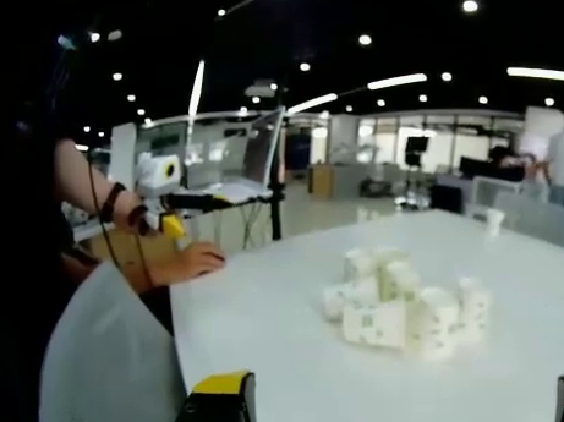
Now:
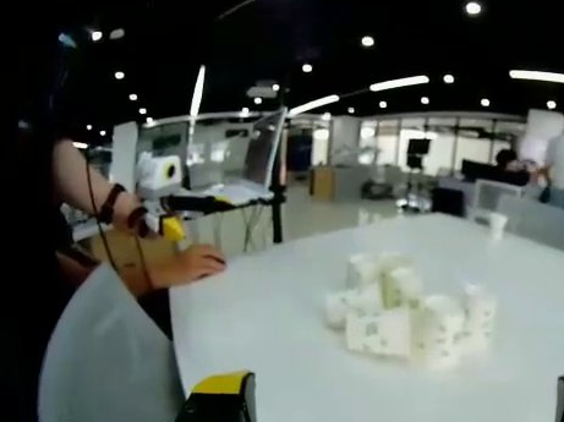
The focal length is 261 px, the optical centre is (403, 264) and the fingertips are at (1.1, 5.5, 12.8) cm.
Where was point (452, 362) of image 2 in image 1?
[446, 353]
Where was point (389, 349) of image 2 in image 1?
[384, 340]
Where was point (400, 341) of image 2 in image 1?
[395, 333]
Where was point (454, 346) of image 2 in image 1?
[449, 337]
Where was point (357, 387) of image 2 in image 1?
[353, 377]
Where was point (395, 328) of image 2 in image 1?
[391, 320]
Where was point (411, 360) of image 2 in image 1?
[406, 350]
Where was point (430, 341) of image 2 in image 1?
[424, 333]
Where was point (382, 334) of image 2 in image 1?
[377, 326]
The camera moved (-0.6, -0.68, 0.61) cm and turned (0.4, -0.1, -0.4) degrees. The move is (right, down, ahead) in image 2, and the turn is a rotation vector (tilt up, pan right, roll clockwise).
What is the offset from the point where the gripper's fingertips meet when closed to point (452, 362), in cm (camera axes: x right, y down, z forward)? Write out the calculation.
In image 1: (446, 353)
Lens distortion: small
Without the rotation = (446, 353) rotated by (-0.4, 0.1, 0.4) degrees = (446, 355)
Parallax in y = 355 − 362 = -7 px, too small to triangulate
Depth by eye ≈ 33.9 cm
Right of the camera ≈ 6.7 cm
Down from the camera ≈ 13.7 cm
Offset = (right, down, depth) − fingertips = (6.7, 13.7, 33.9) − (1.1, 5.5, 12.8) = (5.6, 8.2, 21.1) cm
Between the fingers? no
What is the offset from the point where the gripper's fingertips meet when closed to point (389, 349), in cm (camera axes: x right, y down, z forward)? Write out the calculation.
In image 1: (384, 340)
Lens distortion: small
Without the rotation = (384, 340) rotated by (-0.4, 0.1, 0.4) degrees = (384, 342)
Parallax in y = 342 − 349 = -7 px, too small to triangulate
Depth by eye ≈ 32.6 cm
Right of the camera ≈ -1.8 cm
Down from the camera ≈ 11.1 cm
Offset = (right, down, depth) − fingertips = (-1.8, 11.1, 32.6) − (1.1, 5.5, 12.8) = (-2.9, 5.6, 19.8) cm
Between the fingers? no
